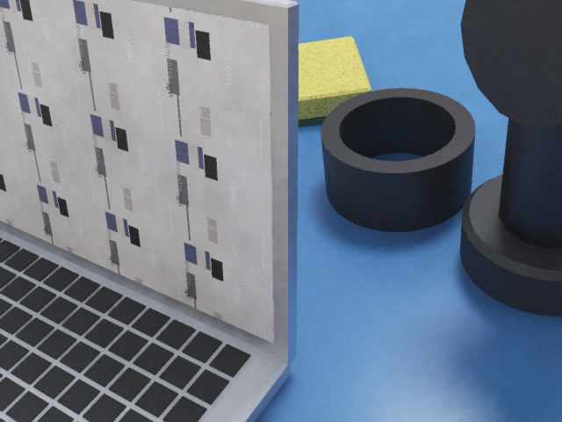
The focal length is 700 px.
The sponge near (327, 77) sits 564mm from the camera.
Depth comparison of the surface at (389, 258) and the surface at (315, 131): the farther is the surface at (315, 131).
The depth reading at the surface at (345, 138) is 487mm.
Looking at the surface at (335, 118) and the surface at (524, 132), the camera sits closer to the surface at (524, 132).
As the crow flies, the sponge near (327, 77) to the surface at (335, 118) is 97mm.
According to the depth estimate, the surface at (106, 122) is 367mm from the camera.
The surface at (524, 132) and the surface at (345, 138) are 161mm apart.
